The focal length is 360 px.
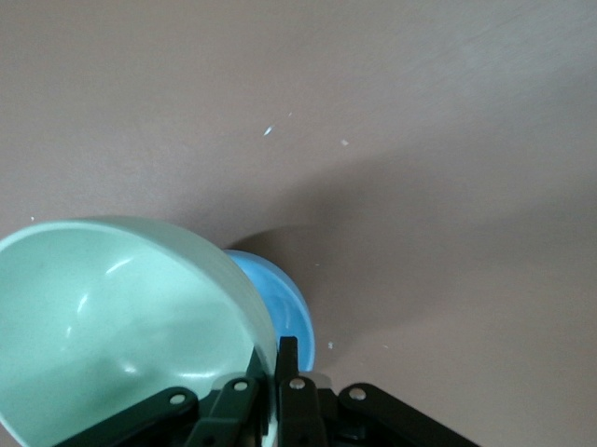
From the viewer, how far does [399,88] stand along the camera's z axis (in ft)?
0.822

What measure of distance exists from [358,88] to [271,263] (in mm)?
148

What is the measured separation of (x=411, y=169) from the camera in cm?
26.2

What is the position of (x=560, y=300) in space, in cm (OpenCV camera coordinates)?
(19.2, 5.6, 26.5)

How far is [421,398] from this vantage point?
30.2cm

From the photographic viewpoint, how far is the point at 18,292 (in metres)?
0.144

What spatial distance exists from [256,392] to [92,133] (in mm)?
275

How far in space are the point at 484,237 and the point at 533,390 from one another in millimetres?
133

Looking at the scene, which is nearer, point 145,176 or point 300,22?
point 300,22

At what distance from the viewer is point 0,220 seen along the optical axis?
1.095ft

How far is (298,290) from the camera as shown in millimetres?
298

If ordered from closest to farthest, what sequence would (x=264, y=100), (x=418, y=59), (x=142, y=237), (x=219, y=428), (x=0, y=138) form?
1. (x=219, y=428)
2. (x=142, y=237)
3. (x=418, y=59)
4. (x=264, y=100)
5. (x=0, y=138)

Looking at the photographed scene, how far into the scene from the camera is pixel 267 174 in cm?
28.1

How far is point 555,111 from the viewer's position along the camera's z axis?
9.33 inches

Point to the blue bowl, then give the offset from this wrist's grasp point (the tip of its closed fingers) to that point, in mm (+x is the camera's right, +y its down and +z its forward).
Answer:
(275,298), offset (-8, -3, 112)

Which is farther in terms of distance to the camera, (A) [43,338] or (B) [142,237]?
(A) [43,338]

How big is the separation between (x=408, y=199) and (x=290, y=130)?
101 mm

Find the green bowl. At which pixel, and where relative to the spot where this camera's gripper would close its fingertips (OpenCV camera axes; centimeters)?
(122, 326), offset (-7.6, -1.0, 1.2)

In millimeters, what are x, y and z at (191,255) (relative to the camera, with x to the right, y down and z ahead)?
(-40, 11, 131)
